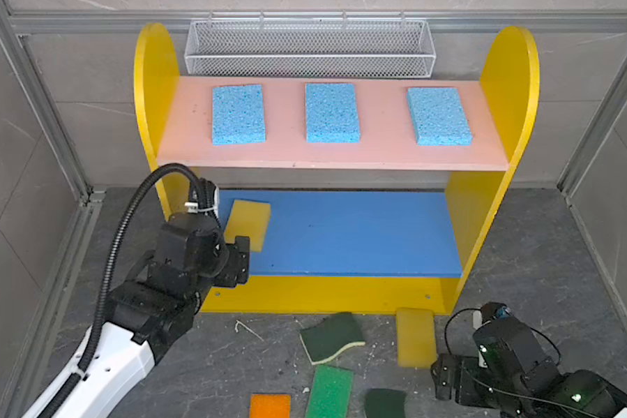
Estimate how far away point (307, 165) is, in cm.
70.5
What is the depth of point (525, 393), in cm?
60.8
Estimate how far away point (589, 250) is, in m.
1.178
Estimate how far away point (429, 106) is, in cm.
75.8
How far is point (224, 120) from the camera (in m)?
0.731
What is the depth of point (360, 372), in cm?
93.2
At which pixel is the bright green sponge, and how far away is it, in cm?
(328, 408), 87.1 cm
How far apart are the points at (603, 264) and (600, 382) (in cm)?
68.4
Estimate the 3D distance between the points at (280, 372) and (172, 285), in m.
0.431
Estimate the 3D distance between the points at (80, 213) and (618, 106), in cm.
124.0
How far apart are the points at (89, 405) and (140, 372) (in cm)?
6.5
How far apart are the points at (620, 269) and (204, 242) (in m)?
0.965
